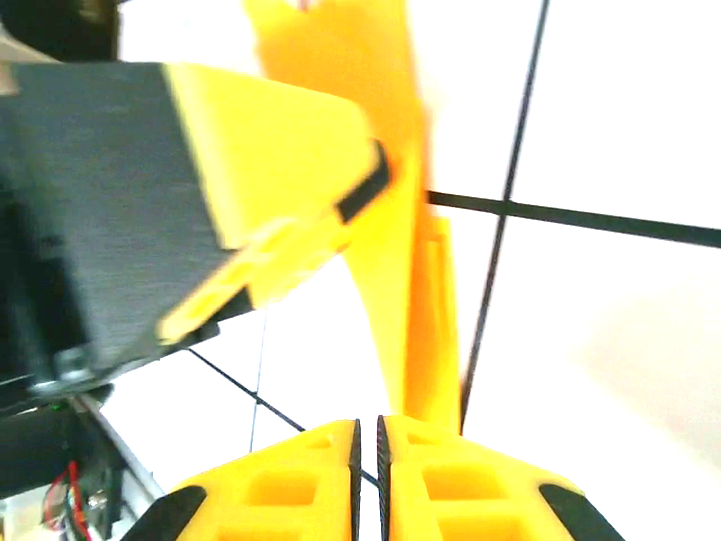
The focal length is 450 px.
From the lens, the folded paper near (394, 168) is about 14 cm away.
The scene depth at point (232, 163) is 8 cm.
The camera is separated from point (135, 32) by 28 cm.
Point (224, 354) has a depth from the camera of 22 cm.
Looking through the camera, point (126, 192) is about 8 cm away.
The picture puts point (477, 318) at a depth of 13 cm.
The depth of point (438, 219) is 14 cm.
